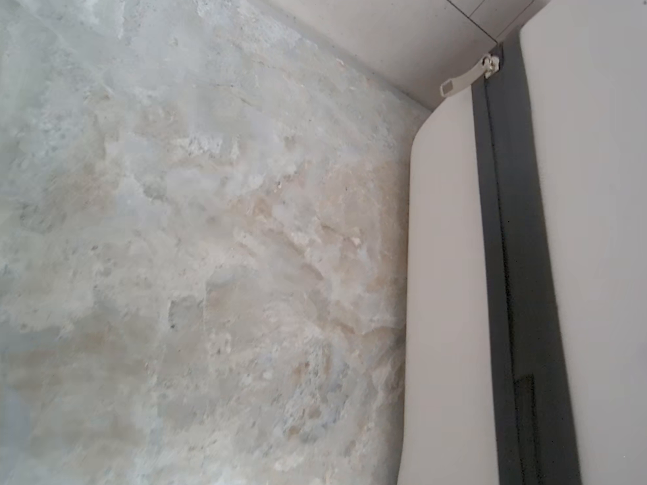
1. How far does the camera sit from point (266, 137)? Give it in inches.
Around 12 in.
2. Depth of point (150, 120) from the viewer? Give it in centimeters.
The depth is 26 cm.
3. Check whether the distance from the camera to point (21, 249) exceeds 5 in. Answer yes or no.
yes
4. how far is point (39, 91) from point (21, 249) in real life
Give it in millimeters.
approx 82 mm
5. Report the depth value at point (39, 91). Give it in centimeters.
23 cm.
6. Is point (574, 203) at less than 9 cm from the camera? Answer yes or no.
no
